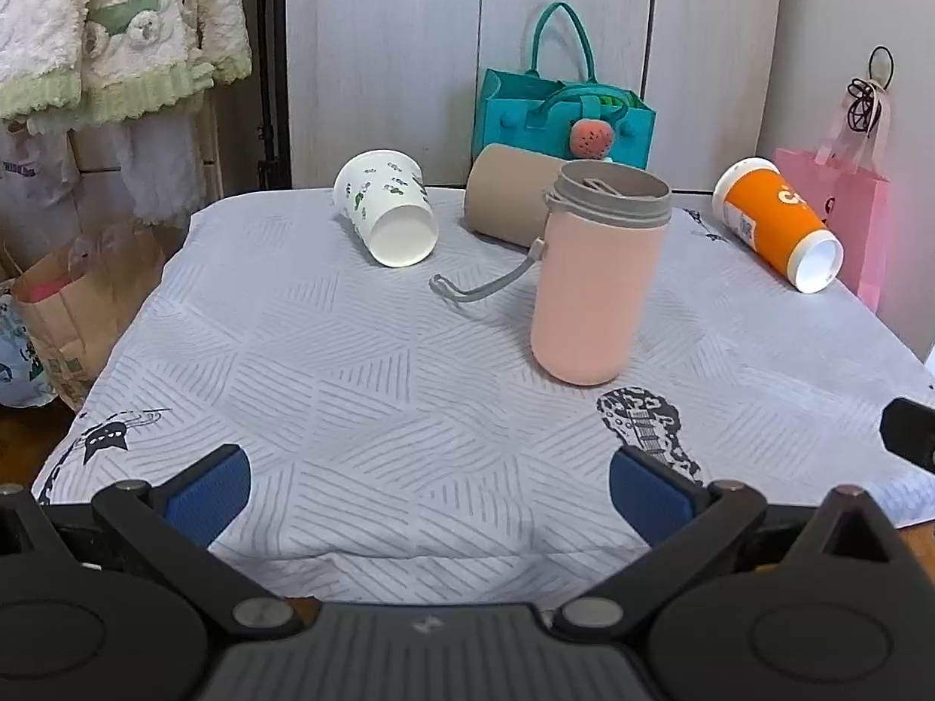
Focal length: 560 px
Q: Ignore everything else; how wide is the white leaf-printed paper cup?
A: 65mm
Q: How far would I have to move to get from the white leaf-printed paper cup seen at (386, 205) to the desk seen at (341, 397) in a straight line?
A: 158mm
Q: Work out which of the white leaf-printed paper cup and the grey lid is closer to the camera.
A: The grey lid
